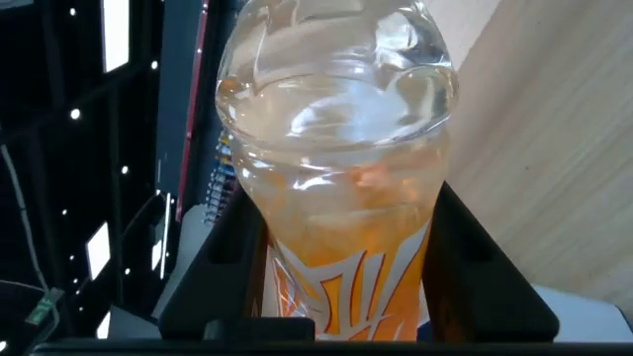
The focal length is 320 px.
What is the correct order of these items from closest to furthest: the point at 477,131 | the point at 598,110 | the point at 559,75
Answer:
1. the point at 598,110
2. the point at 559,75
3. the point at 477,131

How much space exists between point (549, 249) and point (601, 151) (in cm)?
6.7

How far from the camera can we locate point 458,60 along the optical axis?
39.6 cm

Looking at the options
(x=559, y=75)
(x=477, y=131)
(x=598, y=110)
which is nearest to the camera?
(x=598, y=110)

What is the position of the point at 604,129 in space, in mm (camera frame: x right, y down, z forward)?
(178, -30, 199)

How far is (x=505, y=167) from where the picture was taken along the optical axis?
27.3cm

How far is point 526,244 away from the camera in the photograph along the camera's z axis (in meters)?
0.23

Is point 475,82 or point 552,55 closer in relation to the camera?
point 552,55

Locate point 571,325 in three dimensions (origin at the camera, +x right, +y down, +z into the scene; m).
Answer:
(0.110, 0.063, 0.139)

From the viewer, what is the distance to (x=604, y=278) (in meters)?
0.17

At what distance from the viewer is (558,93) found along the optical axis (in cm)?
24.3

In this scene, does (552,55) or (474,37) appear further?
(474,37)

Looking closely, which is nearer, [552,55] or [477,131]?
[552,55]

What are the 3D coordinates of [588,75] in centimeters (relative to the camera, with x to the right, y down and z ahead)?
(18.7, -7.0, 22.2)

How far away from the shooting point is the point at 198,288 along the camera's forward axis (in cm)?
7.5

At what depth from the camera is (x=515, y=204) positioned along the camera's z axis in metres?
0.25

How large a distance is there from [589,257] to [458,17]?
11.19 inches

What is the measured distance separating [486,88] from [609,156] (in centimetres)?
16.7

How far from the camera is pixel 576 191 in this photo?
0.20m

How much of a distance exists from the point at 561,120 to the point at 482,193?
0.09 meters

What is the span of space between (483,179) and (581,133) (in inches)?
3.63

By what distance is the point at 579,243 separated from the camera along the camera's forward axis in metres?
0.19

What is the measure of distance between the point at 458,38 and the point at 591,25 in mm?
153
